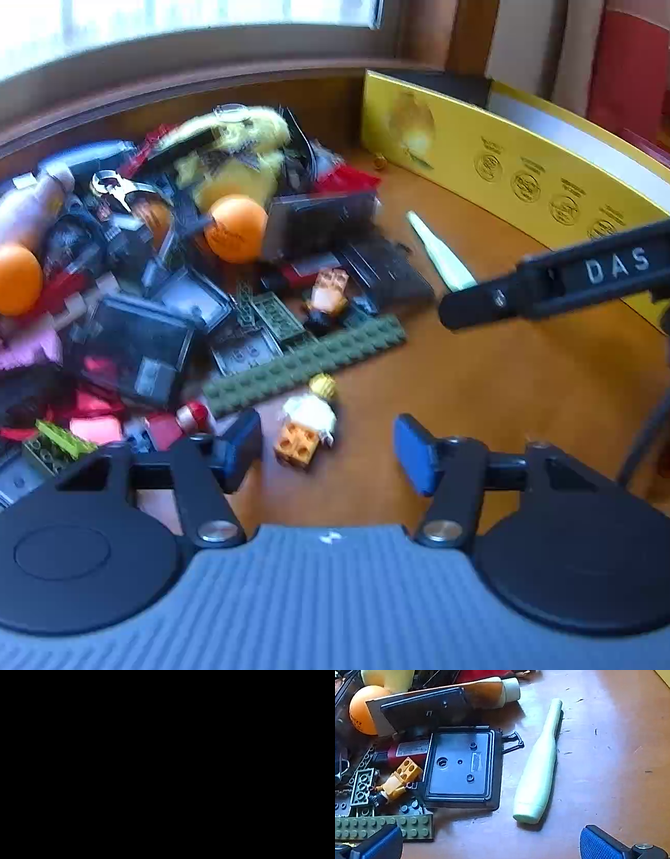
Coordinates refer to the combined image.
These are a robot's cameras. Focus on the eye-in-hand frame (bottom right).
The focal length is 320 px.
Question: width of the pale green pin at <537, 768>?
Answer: The width of the pale green pin at <537, 768> is 2 cm.

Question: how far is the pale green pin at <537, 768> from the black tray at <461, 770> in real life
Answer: The pale green pin at <537, 768> lies at a distance from the black tray at <461, 770> of about 5 cm.

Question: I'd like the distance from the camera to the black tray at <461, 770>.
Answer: The camera depth at the black tray at <461, 770> is 21 cm.

